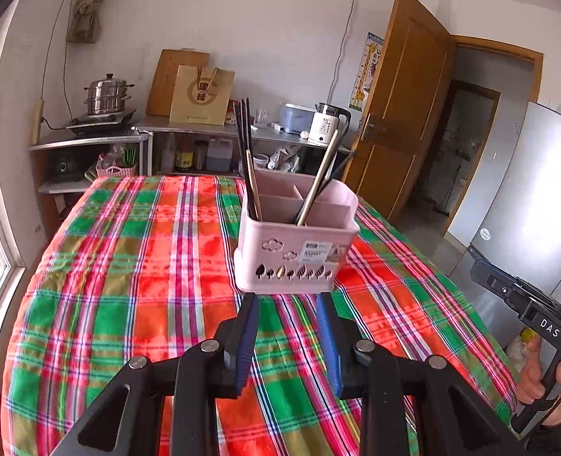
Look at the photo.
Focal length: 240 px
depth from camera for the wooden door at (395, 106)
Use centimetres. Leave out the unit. 129.2
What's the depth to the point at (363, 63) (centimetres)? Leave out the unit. 147.5
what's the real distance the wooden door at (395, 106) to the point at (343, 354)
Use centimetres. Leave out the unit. 163.8
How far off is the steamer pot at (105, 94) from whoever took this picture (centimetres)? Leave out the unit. 85.6
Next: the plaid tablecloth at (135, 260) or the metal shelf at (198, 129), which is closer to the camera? plaid tablecloth
